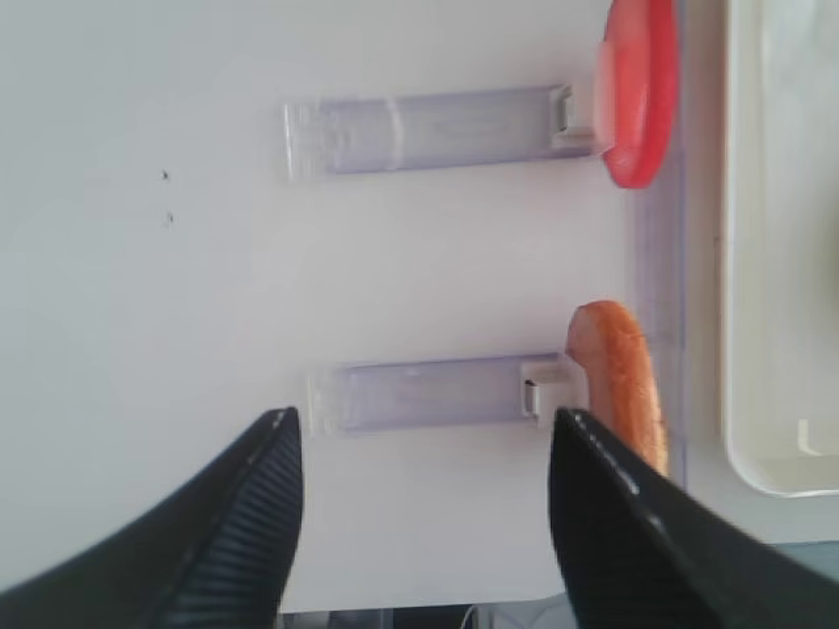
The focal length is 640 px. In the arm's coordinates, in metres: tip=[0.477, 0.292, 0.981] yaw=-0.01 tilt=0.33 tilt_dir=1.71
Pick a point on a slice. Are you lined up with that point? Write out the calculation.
Slice: at (607, 343)
Spot straight below the gripper: (439, 321)
Offset right in the picture ≈ 0.063 m
Offset up in the picture ≈ 0.000 m
Picture right, in the arm's axes = (cos(yaw), sin(yaw)) = (cos(-0.01), sin(-0.01)) = (1.000, -0.010)
Picture up, in the arm's axes = (-sin(yaw), cos(yaw)) = (0.010, 1.000)
Move = offset right × picture right + offset up × picture up = 0.063 × (1.000, -0.010) + 0.000 × (0.010, 1.000) = (0.063, -0.001) m
Goal = tip + move = (0.477, 0.292) + (0.063, -0.001) = (0.540, 0.291) m
Length of the move = √(0.063² + (-0.001)²) = 0.063 m
Lined up (within 0.02 m)? 0.063 ≥ 0.02, so no
